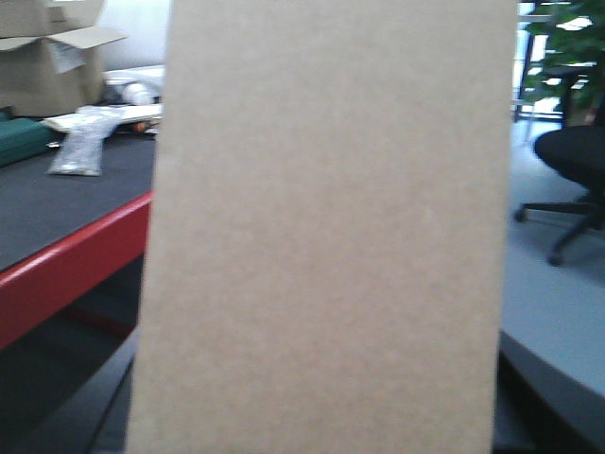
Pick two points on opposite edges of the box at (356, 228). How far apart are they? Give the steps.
Real size ≈ 5.3 cm
Opposite edges: (150, 219), (504, 235)
Apparent size = √((504 − 150)² + (235 − 219)²) = 354 px
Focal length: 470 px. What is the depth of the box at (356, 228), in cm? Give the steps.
Depth = focal length × real size ÷ apparent size = 470 × 5.3 ÷ 354 = 7.0 cm
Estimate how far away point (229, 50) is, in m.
0.073
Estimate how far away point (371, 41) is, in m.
0.072
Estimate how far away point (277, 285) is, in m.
0.071
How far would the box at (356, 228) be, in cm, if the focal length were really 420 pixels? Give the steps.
Depth = focal length × real size ÷ apparent size = 420 × 5.3 ÷ 354 = 6.3 cm
